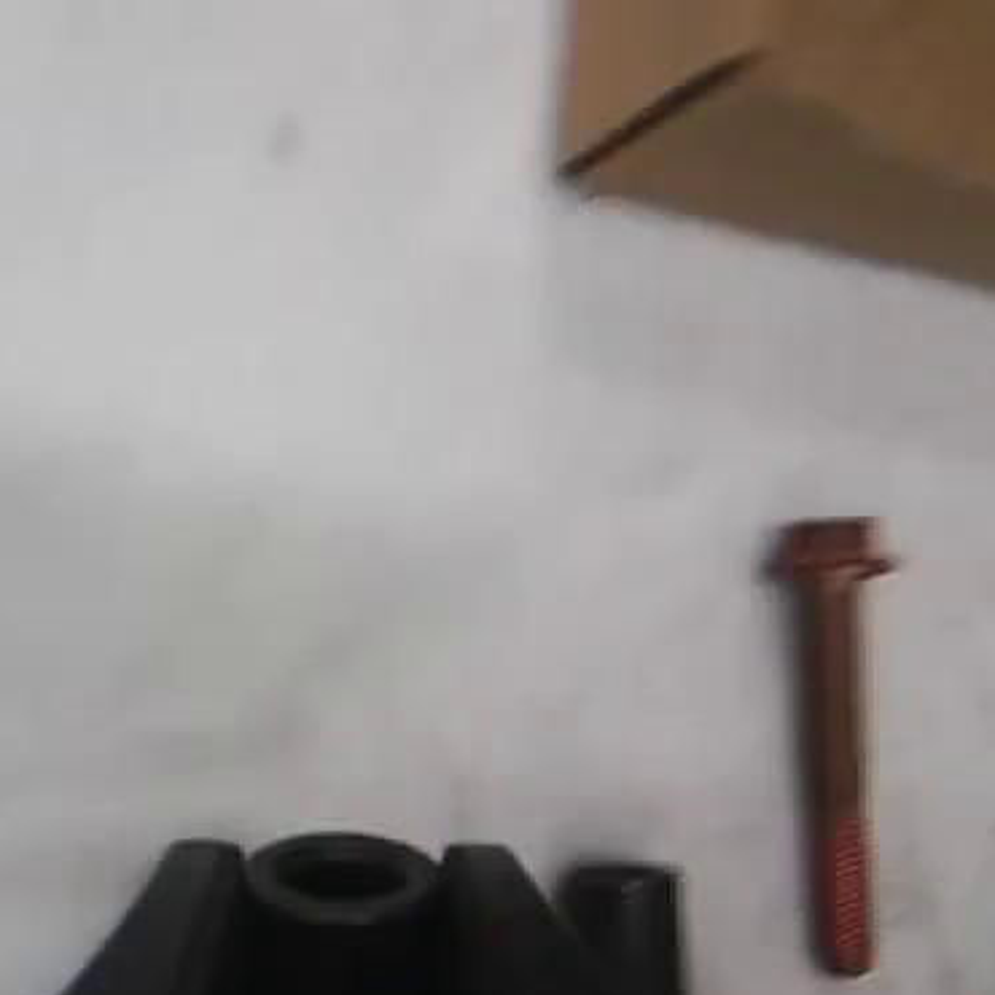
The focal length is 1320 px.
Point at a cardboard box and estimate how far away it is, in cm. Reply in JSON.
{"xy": [985, 141], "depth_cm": 24.7}
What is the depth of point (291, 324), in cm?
19.2
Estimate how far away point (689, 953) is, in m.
0.216
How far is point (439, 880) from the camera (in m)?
0.110
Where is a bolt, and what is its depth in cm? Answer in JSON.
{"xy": [824, 558], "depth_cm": 21.4}
